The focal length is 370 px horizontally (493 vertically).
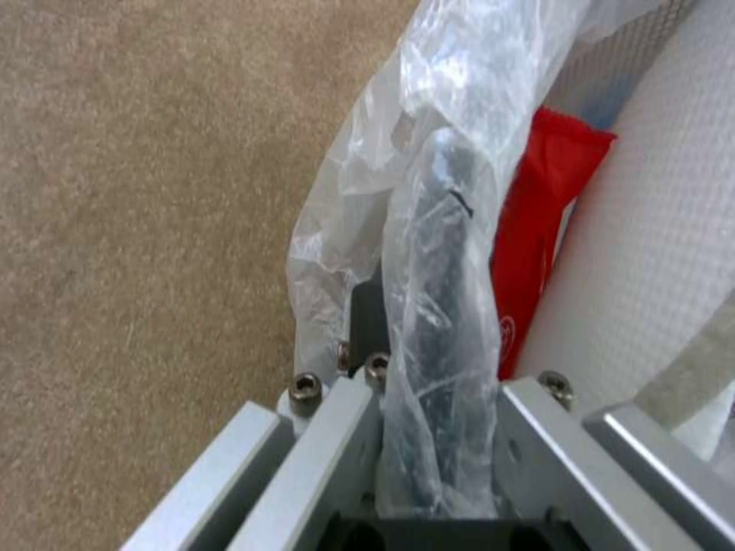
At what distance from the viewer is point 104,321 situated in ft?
0.901

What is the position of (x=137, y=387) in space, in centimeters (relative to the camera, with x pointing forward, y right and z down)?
(27.1, -16.8, 5.9)

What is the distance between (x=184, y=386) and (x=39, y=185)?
160 mm

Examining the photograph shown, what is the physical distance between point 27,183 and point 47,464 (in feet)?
0.517

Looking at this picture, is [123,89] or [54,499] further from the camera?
[123,89]

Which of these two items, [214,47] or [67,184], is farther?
[214,47]

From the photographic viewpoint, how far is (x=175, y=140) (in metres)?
0.335

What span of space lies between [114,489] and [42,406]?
63mm

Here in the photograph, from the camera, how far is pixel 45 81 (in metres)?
0.308

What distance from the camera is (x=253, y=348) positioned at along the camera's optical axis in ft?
1.016

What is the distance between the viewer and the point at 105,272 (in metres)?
0.284

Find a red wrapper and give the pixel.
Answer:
(536, 229)

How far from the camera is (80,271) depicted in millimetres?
278

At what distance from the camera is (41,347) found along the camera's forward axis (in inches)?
10.09

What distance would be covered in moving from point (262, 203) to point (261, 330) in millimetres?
92

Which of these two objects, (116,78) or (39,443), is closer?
(39,443)

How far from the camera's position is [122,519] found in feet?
0.811

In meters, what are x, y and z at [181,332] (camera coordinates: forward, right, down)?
(0.293, -0.146, 0.032)
